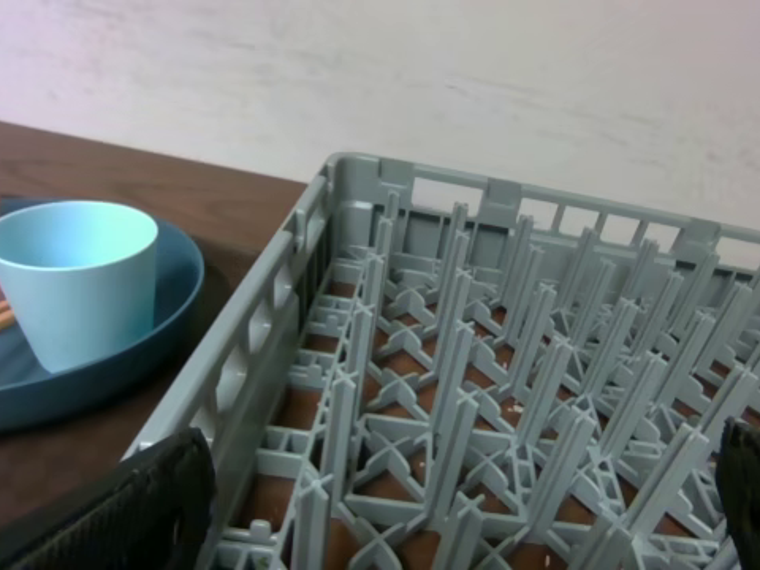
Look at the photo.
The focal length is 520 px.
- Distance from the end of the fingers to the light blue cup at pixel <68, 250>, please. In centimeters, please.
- 29.8 centimeters
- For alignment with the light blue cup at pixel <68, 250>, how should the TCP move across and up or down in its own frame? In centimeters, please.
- left: 22.0 centimeters, down: 3.3 centimeters
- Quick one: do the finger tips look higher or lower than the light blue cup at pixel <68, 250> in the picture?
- lower
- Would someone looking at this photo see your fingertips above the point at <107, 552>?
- yes
